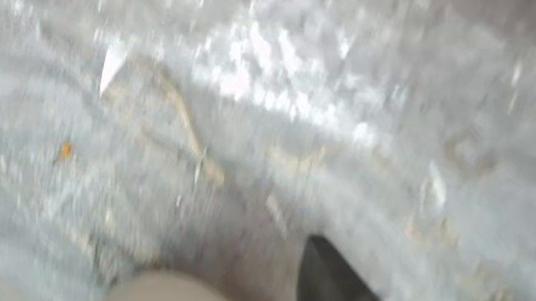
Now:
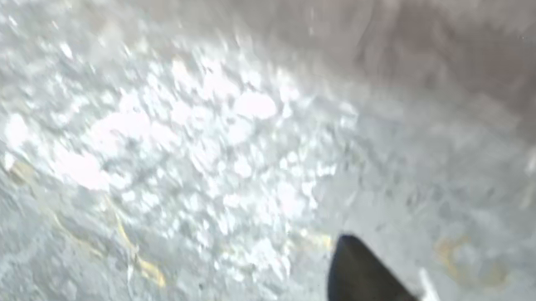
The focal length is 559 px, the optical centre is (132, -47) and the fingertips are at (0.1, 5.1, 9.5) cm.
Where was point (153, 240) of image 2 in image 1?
[218, 145]
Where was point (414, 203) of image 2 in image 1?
[426, 109]
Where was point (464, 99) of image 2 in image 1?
[464, 28]
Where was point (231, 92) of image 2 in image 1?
[286, 25]
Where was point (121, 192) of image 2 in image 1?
[194, 107]
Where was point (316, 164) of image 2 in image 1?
[351, 81]
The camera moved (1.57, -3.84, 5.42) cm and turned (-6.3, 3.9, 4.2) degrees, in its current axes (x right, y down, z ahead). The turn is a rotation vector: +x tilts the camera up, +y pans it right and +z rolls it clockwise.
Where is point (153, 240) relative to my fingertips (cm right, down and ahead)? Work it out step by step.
Same point in image 1: (218, 145)
Lens distortion: small
Without the rotation = (218, 145) rotated by (6.3, -3.9, -4.2) degrees = (188, 72)
Shift in y = 72 − 240 = -168 px
Pixels from centre = 72 − (-47) = 119 px
Depth = (focal length × move down − pixels from centre × move ahead) ÷ shift = (559 × (-3.84) − 119 × 5.42) ÷ (-168) = (-2146.56 − 644.98) ÷ (-168) = -2791.54 ÷ (-168) = 16.6 cm
Right of the camera ≈ 0.6 cm
Down from the camera ≈ 8.0 cm
Offset = (right, down, depth) − fingertips = (0.6, 8.0, 16.6) − (0.1, 5.1, 9.5) = (0.5, 2.9, 7.1) cm
Between the fingers? no
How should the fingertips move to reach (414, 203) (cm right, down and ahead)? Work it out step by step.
Same point in image 1: (426, 109)
Lens distortion: small
Without the rotation = (426, 109) rotated by (6.3, -3.9, -4.2) degrees = (381, 21)
Shift in y = 21 − 203 = -182 px
Pixels from centre = 21 − (-47) = 68 px
Depth = (focal length × move down − pixels from centre × move ahead) ÷ shift = (559 × (-3.84) − 68 × 5.42) ÷ (-182) = (-2146.56 − 368.56) ÷ (-182) = -2515.12 ÷ (-182) = 13.8 cm
Right of the camera ≈ 7.0 cm
Down from the camera ≈ 5.8 cm
Offset = (right, down, depth) − fingertips = (7.0, 5.8, 13.8) − (0.1, 5.1, 9.5) = (6.9, 0.7, 4.3) cm
Between the fingers? no
